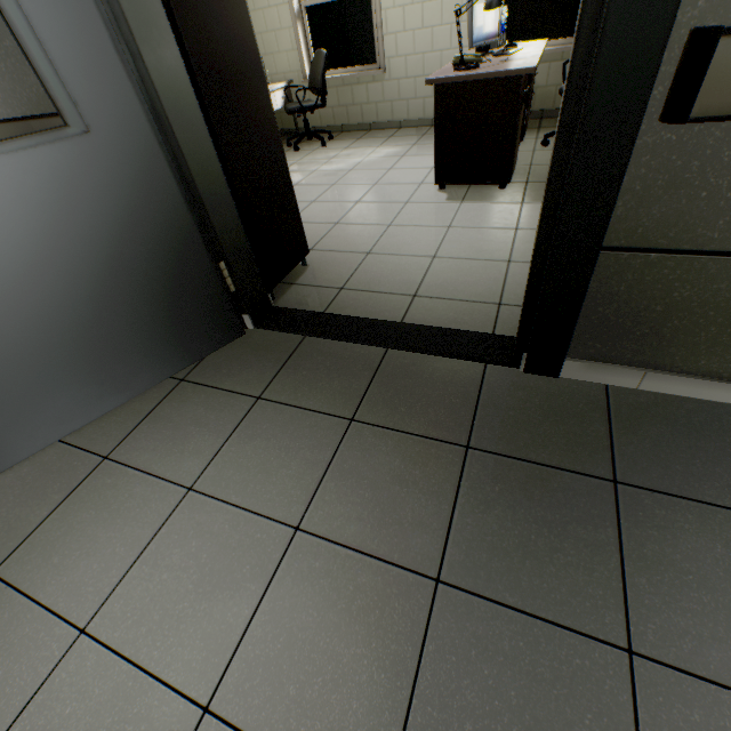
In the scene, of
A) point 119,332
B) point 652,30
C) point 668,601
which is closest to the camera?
point 652,30

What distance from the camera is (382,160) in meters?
4.53

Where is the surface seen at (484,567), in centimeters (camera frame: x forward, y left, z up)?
(113, -37, -62)

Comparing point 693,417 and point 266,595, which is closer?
point 266,595

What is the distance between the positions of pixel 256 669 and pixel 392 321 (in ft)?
5.17

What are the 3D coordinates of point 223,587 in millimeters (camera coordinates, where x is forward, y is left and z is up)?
(1183, 460, -719)

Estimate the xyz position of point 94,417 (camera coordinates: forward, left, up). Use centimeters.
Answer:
(178, 132, -25)

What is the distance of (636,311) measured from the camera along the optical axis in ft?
4.40

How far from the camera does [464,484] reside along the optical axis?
133cm

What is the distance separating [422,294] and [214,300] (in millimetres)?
1201

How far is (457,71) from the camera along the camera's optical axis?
116 inches

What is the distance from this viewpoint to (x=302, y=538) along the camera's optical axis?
4.15 ft

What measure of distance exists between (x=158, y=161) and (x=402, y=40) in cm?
517

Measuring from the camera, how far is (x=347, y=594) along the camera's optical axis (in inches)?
44.2

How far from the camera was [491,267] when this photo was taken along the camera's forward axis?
7.82ft

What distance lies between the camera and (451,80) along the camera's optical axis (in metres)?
2.83

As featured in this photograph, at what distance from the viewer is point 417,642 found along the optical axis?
101 cm

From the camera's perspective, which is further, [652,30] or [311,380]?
[311,380]

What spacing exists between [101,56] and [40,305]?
36.6 inches

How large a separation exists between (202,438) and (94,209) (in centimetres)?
102

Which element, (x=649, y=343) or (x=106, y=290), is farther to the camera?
(x=106, y=290)

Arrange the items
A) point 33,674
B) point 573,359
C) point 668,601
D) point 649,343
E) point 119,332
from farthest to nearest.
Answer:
1. point 119,332
2. point 573,359
3. point 649,343
4. point 33,674
5. point 668,601

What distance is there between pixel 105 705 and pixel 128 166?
1787 millimetres
